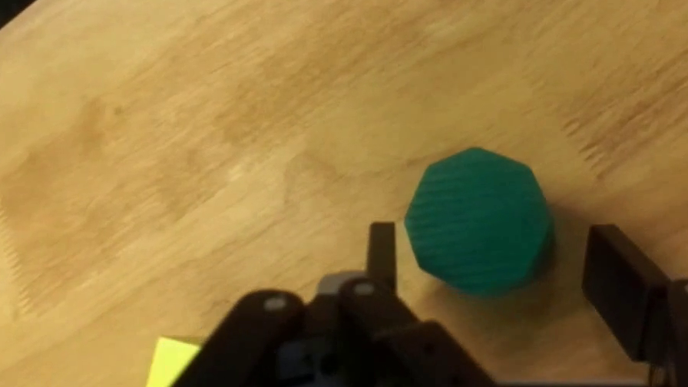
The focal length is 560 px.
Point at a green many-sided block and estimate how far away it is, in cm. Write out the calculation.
Location: (480, 221)
Opposite edges: (454, 287), (510, 158)
Apparent span = √((510 - 454)² + (287 - 158)²) = 141 px
Physical span ≈ 3.7 cm
Depth = focal length × physical span / apparent span = 560 × 3.7 / 141 = 14.7 cm
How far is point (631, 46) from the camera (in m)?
0.184
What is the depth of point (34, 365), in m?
0.229
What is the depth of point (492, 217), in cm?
14.2
